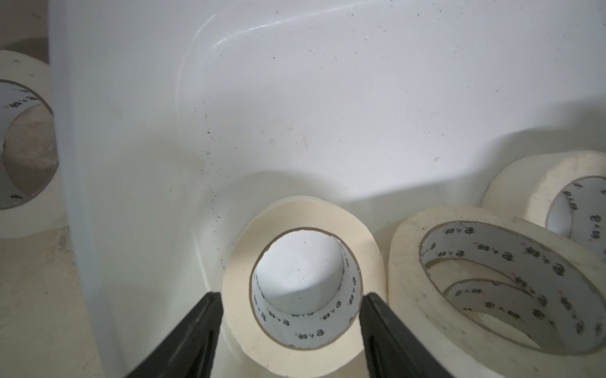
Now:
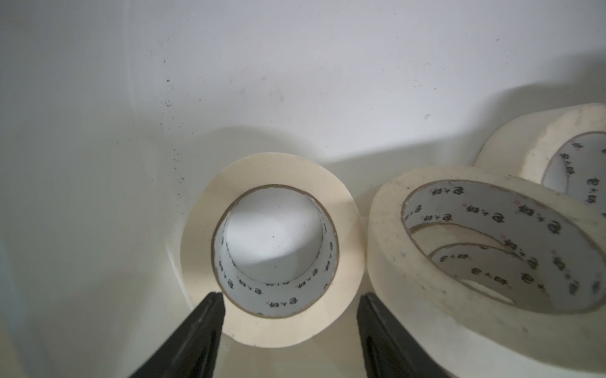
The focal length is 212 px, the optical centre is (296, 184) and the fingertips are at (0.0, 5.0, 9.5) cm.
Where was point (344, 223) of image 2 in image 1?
[366, 262]
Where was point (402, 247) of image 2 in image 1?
[423, 287]
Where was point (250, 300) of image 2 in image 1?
[281, 332]
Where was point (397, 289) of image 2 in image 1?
[419, 326]
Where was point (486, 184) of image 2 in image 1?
[494, 226]
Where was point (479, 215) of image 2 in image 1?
[489, 253]
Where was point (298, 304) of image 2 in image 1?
[325, 336]
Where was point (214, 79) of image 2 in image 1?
[248, 130]
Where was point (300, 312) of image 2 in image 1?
[328, 344]
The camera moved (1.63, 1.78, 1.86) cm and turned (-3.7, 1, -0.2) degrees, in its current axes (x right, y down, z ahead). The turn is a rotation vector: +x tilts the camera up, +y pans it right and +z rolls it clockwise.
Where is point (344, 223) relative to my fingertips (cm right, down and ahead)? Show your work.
Match in image 1: (366, 262)
Lens distortion: small, but non-square pixels can throw off triangulation
Depth by eye ≈ 13.1 cm
Right of the camera = (x − centre x) × depth / focal length = (344 − 296) × 13.1 / 212 = 3.0 cm
Down from the camera = (y − centre y) × depth / focal length = (223 − 184) × 13.1 / 212 = 2.4 cm
Offset = (right, down, depth) − fingertips = (3.0, 2.4, 13.1) − (0.0, 5.0, 9.5) = (3.0, -2.6, 3.6) cm
Between the fingers? no
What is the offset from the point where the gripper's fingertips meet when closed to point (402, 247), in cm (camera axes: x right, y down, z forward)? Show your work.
Match in image 1: (423, 287)
Lens distortion: small, but non-square pixels can throw off triangulation
Depth by eye ≈ 10.6 cm
Right of the camera ≈ 5.3 cm
Down from the camera ≈ 2.9 cm
Offset = (right, down, depth) − fingertips = (5.3, 2.9, 10.6) − (0.0, 5.0, 9.5) = (5.3, -2.1, 1.1) cm
Between the fingers? no
